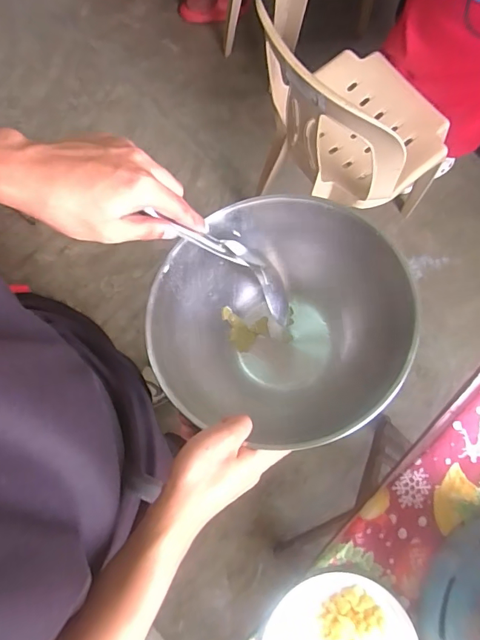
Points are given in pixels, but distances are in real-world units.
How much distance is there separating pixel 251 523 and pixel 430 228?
109.5 cm

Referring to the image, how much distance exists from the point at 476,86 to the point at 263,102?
0.679 metres

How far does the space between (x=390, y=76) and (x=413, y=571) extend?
3.600ft

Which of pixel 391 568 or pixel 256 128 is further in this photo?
pixel 256 128

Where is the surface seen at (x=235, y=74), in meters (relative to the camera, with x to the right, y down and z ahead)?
(-0.016, -0.871, 1.592)

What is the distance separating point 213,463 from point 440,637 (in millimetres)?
462

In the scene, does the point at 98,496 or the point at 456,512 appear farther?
the point at 456,512

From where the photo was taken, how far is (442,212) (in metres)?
1.590

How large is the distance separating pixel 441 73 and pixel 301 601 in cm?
111.0

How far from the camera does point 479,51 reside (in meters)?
0.942

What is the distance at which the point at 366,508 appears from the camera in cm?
63.3

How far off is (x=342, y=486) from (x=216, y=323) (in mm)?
860

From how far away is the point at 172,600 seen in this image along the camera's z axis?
1132mm

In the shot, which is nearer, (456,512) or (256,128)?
(456,512)

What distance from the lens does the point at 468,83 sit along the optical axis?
1029 millimetres

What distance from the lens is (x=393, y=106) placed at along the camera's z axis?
3.747ft

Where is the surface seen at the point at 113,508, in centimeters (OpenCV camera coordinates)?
(-8.9, 13.2, 31.4)

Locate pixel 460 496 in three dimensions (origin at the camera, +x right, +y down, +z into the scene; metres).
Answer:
(0.321, 0.257, 0.652)

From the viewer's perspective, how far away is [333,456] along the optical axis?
3.951ft

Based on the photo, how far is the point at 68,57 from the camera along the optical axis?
1616mm

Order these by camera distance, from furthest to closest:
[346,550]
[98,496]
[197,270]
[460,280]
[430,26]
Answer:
[460,280], [430,26], [346,550], [197,270], [98,496]

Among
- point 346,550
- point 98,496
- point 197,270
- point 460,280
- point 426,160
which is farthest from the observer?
point 460,280

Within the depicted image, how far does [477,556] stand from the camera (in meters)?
0.562
